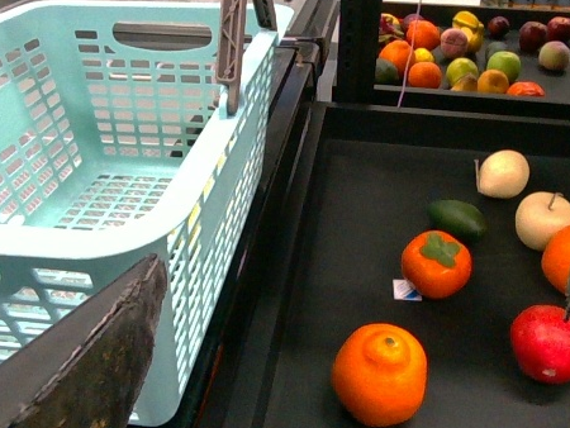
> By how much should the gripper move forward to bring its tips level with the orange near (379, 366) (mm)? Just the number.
228
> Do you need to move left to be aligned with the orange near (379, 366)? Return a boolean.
False
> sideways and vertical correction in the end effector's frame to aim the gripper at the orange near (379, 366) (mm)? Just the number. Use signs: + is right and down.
44, 314
